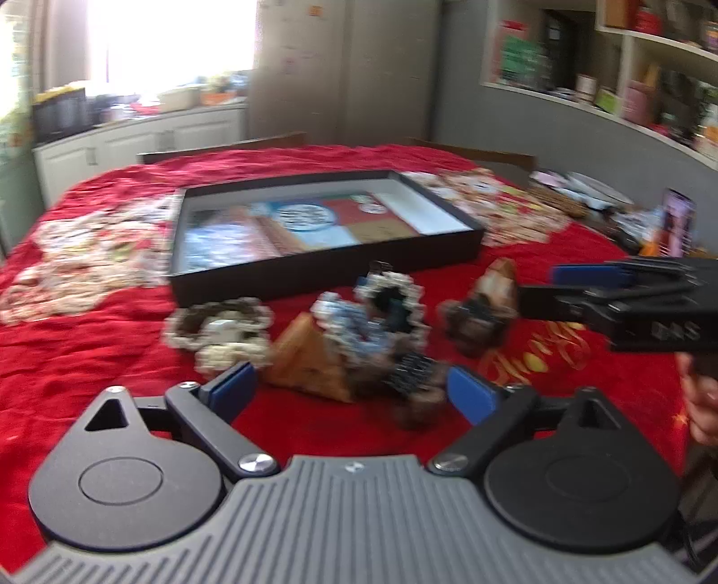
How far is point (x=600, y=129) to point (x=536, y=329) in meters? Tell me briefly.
Straight-line distance, point (x=600, y=129) to point (x=536, y=329): 0.970 meters.
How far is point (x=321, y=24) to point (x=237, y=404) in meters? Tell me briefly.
Straight-line distance, point (x=321, y=24) to point (x=237, y=404): 1.599 meters.
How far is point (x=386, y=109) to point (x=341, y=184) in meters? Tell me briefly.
Straight-line distance, point (x=386, y=109) to point (x=341, y=184): 1.265 meters.
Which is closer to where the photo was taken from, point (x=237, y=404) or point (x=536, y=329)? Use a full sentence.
Between point (x=237, y=404) and point (x=536, y=329), the one closer to the camera is point (x=237, y=404).
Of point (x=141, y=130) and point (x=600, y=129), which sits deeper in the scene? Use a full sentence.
Between point (x=600, y=129) and point (x=141, y=130), the one that lies farther from the camera is point (x=141, y=130).
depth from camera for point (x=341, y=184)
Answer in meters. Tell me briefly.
The range from the camera to point (x=341, y=184) is 0.471 meters.
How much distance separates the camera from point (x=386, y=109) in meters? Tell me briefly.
The camera depth at point (x=386, y=109) is 1.494 meters.
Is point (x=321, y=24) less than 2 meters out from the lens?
Yes.
